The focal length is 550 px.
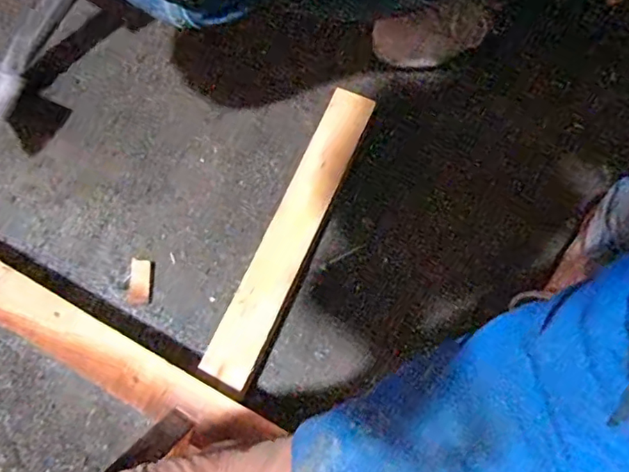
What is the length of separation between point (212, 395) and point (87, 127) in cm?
34.0

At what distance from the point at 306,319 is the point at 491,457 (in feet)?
1.192

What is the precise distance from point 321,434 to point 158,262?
374mm

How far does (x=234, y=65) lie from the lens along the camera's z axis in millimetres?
603

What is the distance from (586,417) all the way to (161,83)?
54.7 cm

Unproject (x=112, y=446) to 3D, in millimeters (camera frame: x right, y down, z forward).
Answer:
(-185, 193, 499)

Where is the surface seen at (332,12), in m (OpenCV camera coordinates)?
(0.018, -0.221, 0.550)

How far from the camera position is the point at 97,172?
1.905 ft

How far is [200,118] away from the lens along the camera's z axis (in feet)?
1.957

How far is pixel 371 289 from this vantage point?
550 millimetres

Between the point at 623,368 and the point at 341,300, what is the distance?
1.236ft

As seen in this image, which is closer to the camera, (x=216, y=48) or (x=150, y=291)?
(x=150, y=291)

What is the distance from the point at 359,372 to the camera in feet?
1.748

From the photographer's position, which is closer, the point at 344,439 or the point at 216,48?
the point at 344,439

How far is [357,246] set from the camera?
0.560m

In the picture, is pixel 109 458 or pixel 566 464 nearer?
pixel 566 464

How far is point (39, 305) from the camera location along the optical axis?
0.442m

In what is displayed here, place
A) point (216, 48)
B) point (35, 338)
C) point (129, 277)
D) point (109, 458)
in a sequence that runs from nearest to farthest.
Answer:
1. point (35, 338)
2. point (109, 458)
3. point (129, 277)
4. point (216, 48)

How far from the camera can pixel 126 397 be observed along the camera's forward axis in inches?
16.43

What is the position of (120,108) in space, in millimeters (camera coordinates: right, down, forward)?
(-214, -141, 601)

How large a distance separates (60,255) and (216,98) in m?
0.232

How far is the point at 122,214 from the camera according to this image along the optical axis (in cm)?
57.0

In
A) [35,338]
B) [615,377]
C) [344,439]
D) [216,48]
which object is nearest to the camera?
[615,377]
